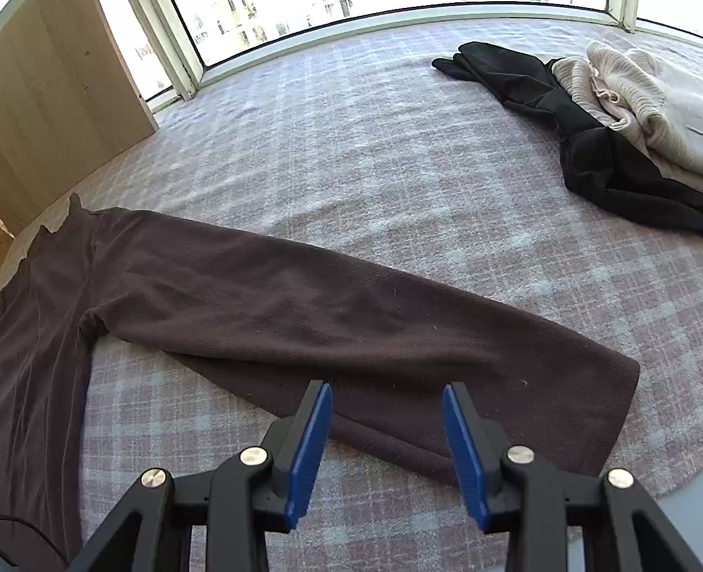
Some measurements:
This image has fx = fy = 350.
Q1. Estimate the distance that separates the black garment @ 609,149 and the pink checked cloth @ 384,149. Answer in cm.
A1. 19.2 centimetres

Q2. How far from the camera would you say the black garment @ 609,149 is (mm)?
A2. 188 millimetres

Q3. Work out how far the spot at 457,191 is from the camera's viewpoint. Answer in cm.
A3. 25.1 centimetres

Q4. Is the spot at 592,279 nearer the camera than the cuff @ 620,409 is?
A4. no

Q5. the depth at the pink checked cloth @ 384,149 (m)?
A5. 0.297 metres

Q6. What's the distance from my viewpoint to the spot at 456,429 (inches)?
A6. 3.6 inches

